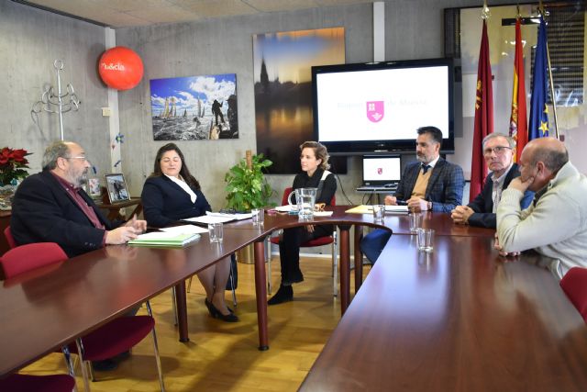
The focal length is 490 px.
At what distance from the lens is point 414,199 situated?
3.23 m

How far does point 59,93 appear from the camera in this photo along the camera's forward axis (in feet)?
16.2

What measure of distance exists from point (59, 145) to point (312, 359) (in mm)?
1892

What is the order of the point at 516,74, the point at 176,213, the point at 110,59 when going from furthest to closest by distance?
the point at 110,59, the point at 516,74, the point at 176,213

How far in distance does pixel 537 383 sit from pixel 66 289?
150 cm

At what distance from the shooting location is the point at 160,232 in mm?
2635

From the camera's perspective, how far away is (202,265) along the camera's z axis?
2020 millimetres

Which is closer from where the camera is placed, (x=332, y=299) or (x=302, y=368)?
(x=302, y=368)

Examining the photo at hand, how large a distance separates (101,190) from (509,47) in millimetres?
4481

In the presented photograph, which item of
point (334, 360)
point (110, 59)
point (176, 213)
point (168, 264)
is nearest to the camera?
point (334, 360)

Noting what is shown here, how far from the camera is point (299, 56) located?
511 cm

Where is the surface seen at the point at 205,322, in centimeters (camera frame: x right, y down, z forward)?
(-63, 91, 347)

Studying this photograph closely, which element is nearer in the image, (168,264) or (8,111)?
(168,264)

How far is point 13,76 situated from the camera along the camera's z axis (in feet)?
14.8

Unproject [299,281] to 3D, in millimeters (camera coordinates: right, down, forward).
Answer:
(47, 676, 3848)

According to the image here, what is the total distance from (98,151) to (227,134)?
1532 millimetres

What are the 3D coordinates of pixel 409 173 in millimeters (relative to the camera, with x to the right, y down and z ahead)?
(905, -179, 3785)

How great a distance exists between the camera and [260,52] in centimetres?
525

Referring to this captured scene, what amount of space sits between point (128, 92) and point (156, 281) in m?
4.54

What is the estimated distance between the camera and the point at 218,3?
15.6ft

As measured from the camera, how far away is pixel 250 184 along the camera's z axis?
4.96 meters

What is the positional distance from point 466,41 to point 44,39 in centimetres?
413

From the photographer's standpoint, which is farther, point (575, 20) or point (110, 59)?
point (110, 59)
